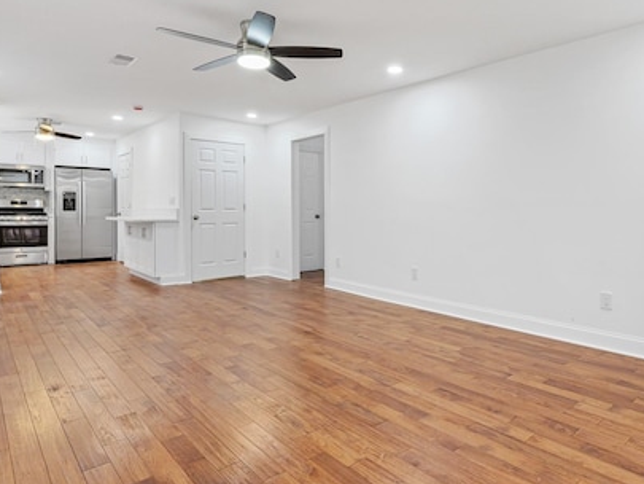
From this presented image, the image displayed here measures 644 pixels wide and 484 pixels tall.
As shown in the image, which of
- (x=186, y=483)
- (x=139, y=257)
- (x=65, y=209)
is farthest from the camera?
(x=65, y=209)

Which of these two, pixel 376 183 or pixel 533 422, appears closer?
pixel 533 422

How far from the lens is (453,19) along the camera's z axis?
3011mm

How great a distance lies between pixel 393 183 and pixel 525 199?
1.68 meters

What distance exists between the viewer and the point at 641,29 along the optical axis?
2.88 m

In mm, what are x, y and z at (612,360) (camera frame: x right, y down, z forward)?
(2154, 866, 3029)

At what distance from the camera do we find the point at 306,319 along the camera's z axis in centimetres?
449

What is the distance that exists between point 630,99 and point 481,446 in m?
2.77

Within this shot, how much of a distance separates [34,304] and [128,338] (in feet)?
7.26

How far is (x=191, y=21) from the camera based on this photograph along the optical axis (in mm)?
3270

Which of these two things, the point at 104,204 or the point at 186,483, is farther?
the point at 104,204

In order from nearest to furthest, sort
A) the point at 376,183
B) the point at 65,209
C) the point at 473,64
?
the point at 473,64
the point at 376,183
the point at 65,209

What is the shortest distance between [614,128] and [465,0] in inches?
61.8

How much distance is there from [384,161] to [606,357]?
3.09 meters

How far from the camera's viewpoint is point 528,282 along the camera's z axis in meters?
3.74

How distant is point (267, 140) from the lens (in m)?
7.32

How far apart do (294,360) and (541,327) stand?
7.04 feet

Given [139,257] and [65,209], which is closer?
[139,257]

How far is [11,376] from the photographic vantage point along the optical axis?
3.24m

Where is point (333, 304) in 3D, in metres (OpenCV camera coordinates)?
(0.16, 0.70, 5.09)

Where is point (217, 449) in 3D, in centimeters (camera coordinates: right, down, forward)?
(-47, 96, 218)

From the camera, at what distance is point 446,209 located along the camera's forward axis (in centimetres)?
445

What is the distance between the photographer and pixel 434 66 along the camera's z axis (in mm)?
4053
